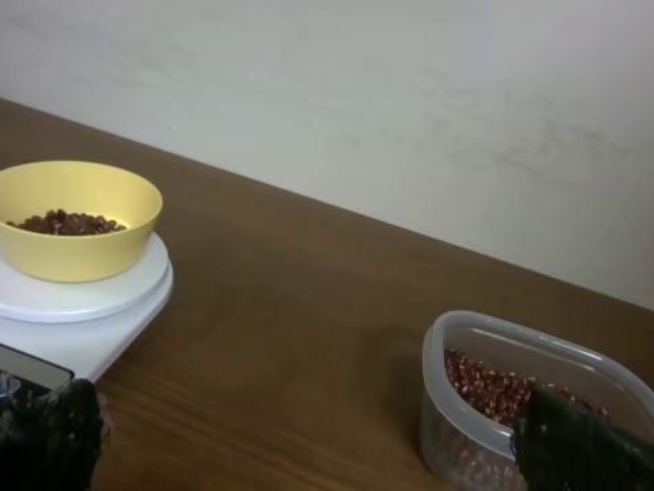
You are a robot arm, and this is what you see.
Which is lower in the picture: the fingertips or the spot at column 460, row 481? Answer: the spot at column 460, row 481
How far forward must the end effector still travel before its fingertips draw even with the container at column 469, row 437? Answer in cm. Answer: 10.4 centimeters
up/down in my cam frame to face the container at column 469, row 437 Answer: down
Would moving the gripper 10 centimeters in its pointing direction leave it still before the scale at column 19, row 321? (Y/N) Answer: Y
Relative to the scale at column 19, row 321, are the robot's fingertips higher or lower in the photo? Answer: lower
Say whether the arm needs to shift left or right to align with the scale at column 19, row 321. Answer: left
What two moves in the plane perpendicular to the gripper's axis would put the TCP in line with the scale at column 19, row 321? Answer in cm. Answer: left: 19.4 centimeters, down: 9.3 centimeters
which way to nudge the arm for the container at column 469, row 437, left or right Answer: right
